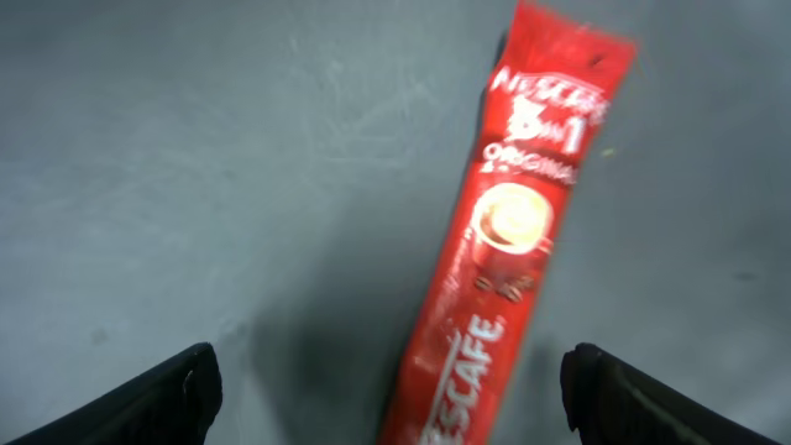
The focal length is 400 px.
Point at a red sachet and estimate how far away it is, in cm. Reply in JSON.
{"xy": [559, 74], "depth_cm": 9.6}
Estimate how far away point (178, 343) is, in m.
0.107
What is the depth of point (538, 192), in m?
0.096
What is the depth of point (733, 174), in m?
0.114
